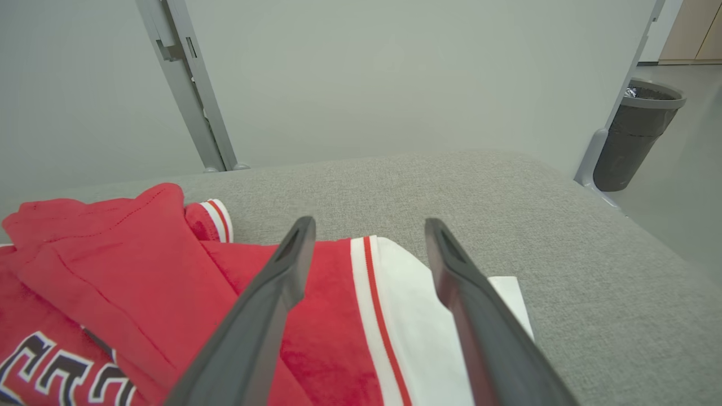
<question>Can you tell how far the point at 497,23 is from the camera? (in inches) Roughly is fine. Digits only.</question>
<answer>22</answer>
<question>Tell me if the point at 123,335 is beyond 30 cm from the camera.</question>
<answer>nope</answer>
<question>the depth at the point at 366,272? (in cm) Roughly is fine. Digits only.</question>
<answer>15</answer>
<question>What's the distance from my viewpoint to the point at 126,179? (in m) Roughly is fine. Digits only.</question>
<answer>0.63</answer>
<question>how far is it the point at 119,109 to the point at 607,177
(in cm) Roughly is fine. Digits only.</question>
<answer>133</answer>
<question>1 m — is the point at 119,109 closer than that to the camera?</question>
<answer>yep</answer>
